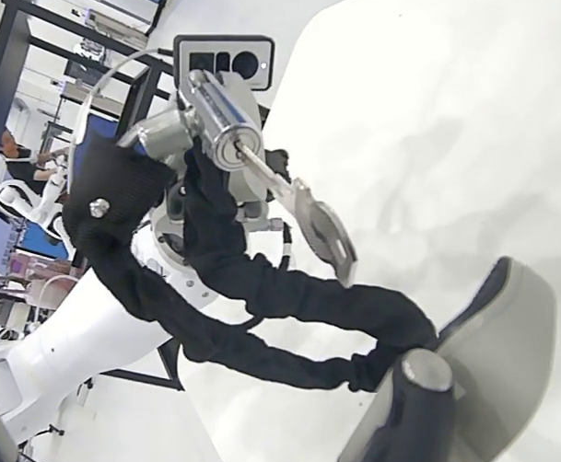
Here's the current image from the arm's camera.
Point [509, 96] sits 14.1 in from the camera.
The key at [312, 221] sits 5.7 in from the camera.
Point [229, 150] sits 6.0 in from the camera.
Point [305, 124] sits 24.0 in from the camera.
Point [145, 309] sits 7.1 in from the camera.
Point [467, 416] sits 3.4 in from the camera.
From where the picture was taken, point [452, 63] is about 16.4 in away.
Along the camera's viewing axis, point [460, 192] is 14.5 in out.
